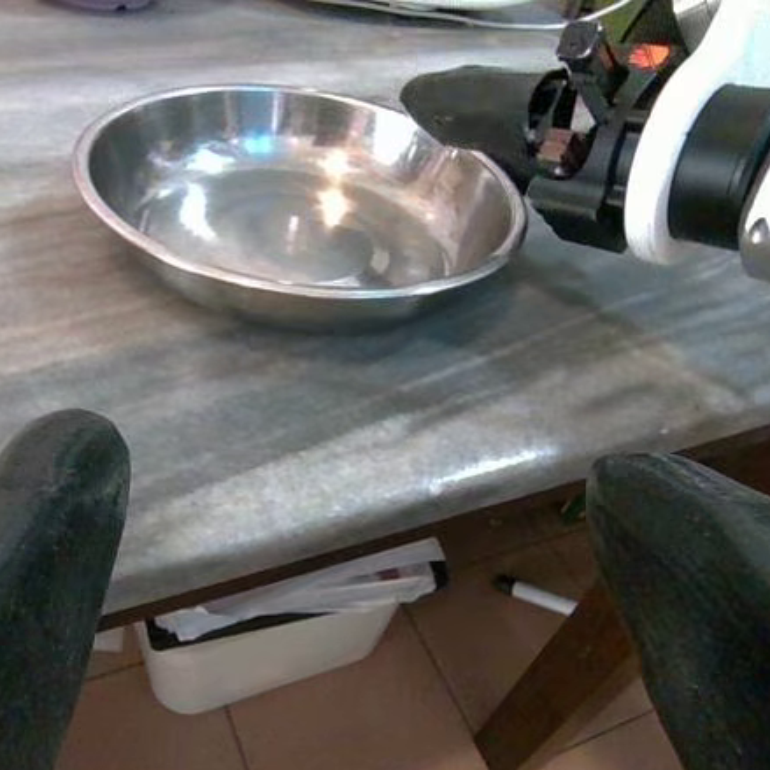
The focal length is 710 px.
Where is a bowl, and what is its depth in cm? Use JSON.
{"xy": [290, 195], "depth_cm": 26.1}
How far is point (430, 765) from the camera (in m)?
0.832
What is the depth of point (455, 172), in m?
0.267
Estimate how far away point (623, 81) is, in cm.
21.5
